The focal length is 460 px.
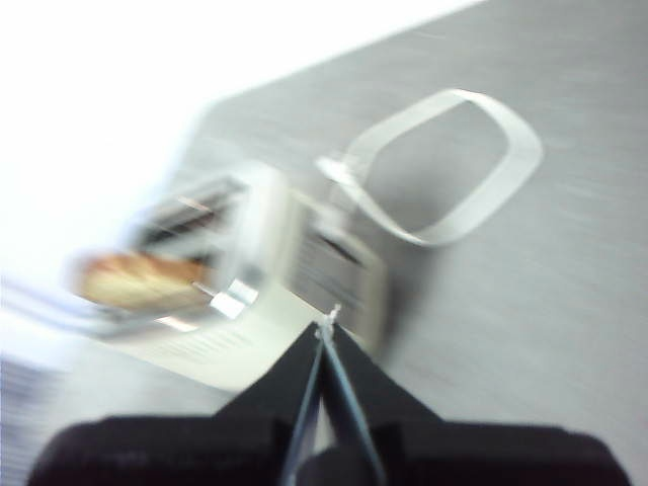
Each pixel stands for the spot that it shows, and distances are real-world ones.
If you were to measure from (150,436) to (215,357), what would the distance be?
37.2 centimetres

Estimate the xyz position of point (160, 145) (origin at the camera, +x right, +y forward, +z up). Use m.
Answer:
(-0.382, 1.020, 0.215)

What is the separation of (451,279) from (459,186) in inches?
4.54

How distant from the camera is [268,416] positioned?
60 millimetres

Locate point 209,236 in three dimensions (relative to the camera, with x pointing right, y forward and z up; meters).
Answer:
(-0.111, 0.414, 0.005)

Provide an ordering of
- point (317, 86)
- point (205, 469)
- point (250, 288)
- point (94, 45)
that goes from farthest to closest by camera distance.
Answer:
point (94, 45), point (317, 86), point (250, 288), point (205, 469)

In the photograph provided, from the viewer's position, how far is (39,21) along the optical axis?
2.728 ft

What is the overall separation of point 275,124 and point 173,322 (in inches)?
21.63

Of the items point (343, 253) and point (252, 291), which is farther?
point (343, 253)

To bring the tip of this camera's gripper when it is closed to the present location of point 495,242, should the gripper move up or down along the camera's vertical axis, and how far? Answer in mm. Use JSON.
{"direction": "up", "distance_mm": 25}

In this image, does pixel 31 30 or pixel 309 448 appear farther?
pixel 31 30

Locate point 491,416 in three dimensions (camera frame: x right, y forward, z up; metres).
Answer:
(0.126, 0.362, -0.138)

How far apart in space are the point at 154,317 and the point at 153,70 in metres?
0.747

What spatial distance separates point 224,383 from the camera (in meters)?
0.470

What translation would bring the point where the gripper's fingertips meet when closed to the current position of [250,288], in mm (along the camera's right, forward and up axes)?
(-62, 212, -9)

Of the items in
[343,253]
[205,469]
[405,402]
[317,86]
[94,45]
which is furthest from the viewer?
[94,45]

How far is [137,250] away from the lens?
47.4cm

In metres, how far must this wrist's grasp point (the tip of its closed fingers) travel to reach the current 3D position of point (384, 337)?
0.340

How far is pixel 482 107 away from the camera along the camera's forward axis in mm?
545

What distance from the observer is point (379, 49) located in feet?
2.489

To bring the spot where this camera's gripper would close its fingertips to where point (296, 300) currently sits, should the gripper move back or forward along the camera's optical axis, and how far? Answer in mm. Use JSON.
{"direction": "forward", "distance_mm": 243}

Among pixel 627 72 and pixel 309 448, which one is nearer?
pixel 309 448

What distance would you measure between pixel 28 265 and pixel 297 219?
79.5cm

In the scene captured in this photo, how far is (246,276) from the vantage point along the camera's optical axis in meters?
0.347

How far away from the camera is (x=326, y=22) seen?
2.708ft

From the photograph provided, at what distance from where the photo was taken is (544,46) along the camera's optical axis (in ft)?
1.765

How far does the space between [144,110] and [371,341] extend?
2.569 ft
